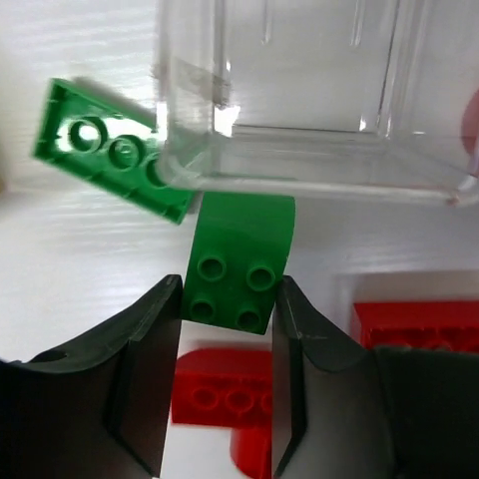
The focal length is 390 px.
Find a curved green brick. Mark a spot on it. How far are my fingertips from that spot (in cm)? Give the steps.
Where the fingertips would meet: pixel (218, 287), depth: about 14.9 cm
Curved green brick: pixel (238, 261), depth: about 12.7 cm
Forward = object depth - fingertip depth = 12.7 - 14.9 = -2.2 cm
Right of the fingertips: about 0.7 cm
Down from the fingertips: about -1.1 cm
Straight-line distance = sqrt(forward^2 + right^2 + down^2) = sqrt((-2.2)^2 + 0.7^2 + (-1.1)^2) = 2.6 cm
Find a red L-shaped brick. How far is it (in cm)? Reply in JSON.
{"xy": [220, 398], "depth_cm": 17.7}
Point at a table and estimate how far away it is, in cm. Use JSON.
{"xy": [65, 260], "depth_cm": 18.1}
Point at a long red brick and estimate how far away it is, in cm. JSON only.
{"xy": [439, 324], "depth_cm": 15.5}
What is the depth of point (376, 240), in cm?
16.8
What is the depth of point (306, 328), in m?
0.092
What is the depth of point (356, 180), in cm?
15.0
